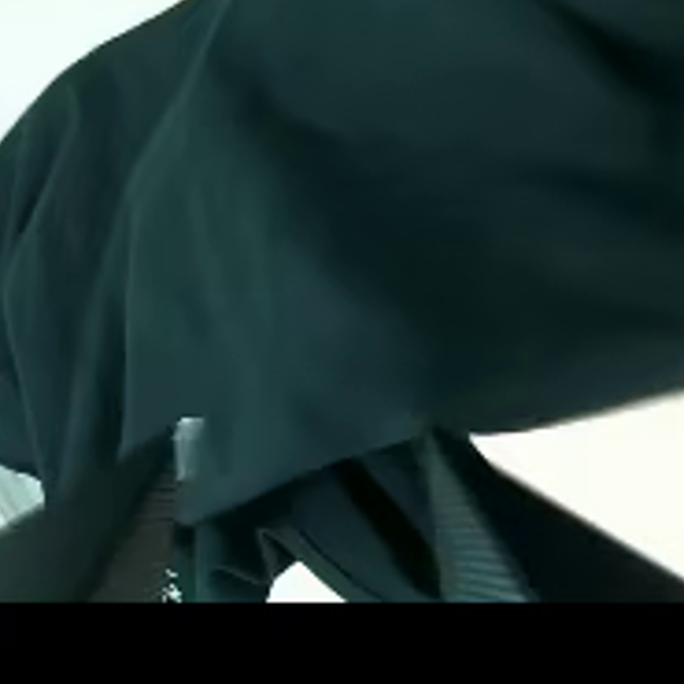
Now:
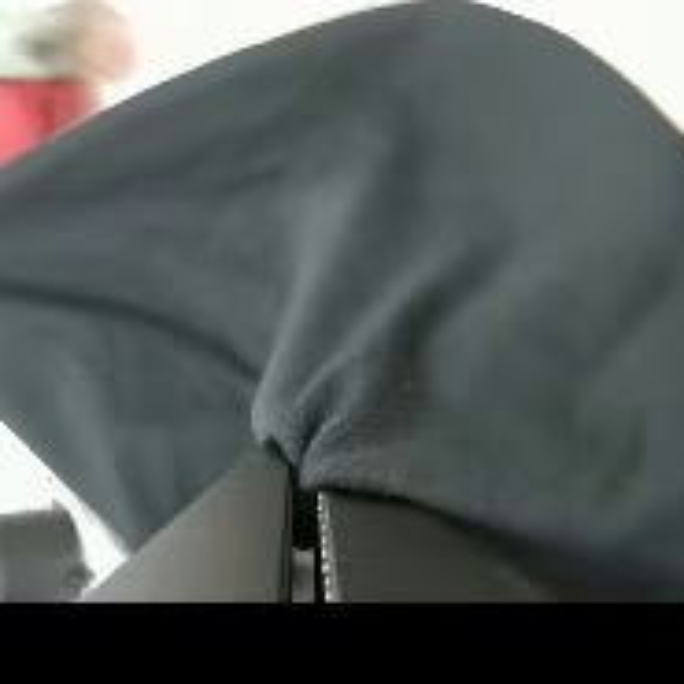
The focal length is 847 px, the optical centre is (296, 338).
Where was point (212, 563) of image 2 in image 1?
on the gripper
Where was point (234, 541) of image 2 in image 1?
on the gripper
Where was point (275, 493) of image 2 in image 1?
on the gripper
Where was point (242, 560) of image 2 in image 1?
on the gripper
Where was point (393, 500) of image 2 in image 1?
on the gripper
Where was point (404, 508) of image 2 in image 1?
on the gripper
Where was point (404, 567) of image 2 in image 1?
on the gripper
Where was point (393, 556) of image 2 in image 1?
on the gripper
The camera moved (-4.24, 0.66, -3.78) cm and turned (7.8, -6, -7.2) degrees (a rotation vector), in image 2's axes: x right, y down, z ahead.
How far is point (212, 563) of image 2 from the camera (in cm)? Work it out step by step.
In image 1: it moves with the camera, so can't triangulate
Depth ≈ 10.8 cm
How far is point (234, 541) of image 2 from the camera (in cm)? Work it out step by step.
In image 1: it moves with the camera, so can't triangulate
Depth ≈ 11.4 cm
